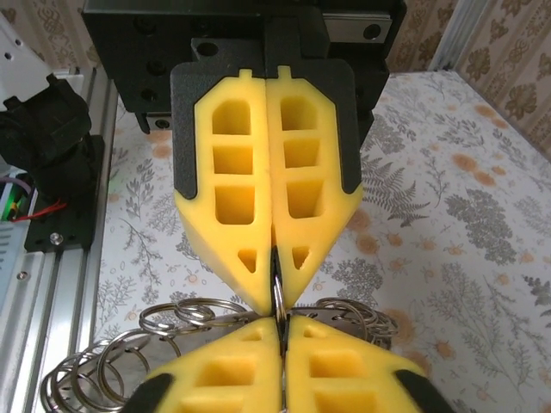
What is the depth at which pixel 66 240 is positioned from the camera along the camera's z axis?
15.32 inches

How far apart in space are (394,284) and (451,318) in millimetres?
70

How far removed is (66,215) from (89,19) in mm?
380

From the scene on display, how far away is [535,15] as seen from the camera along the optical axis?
603 mm

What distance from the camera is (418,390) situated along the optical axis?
5.8 cm

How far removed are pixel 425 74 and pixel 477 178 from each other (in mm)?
318

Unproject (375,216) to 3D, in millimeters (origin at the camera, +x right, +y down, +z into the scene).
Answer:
(134, 14, 460)

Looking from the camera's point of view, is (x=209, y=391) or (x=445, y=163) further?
(x=445, y=163)

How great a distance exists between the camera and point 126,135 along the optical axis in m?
0.525

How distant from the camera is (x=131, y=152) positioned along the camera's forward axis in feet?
1.648

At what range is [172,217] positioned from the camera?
0.434m

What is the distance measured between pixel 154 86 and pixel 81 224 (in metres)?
0.350

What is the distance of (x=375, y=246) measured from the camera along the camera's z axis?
42.9 centimetres

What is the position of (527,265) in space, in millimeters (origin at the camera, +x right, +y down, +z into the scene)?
(322, 76, 429)

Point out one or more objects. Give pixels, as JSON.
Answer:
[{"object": "keyring", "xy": [277, 289]}]

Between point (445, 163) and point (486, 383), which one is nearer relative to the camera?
point (486, 383)

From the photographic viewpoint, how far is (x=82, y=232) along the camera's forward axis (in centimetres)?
39.7

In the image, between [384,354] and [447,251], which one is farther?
[447,251]
